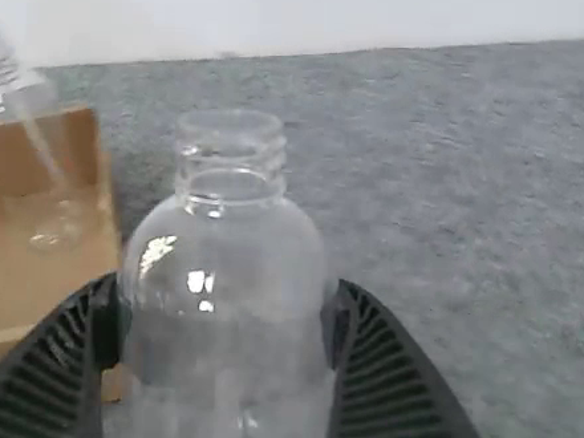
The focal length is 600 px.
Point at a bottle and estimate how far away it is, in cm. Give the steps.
Pixel: (227, 292)
Edges: (120, 300), (333, 300)
Span in the image = 333 - 120 = 213 px
Real span: about 4.3 cm
Distance = focal length * real span / span in the image = 600 * 4.3 / 213 = 12.1 cm
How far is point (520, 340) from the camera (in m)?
0.258
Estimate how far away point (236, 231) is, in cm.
11.6
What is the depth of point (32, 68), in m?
0.502
